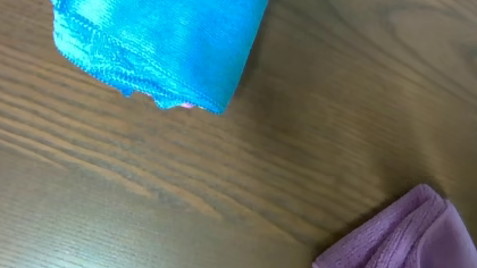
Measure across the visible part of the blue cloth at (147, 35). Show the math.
Real size ≈ 13.7 cm
Endpoints: (53, 35), (254, 35)
Size in the image = 254 − 53 = 201 px
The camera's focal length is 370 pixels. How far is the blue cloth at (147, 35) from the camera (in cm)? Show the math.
Distance from the camera = focal length × real size ÷ size in the image = 370 × 13.7 ÷ 201 = 25.2 cm
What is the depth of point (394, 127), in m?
0.377
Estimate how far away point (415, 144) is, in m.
0.381
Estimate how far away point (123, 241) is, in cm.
31.1
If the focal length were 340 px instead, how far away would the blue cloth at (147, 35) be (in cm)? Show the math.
Distance from the camera = focal length × real size ÷ size in the image = 340 × 13.7 ÷ 201 = 23.2 cm
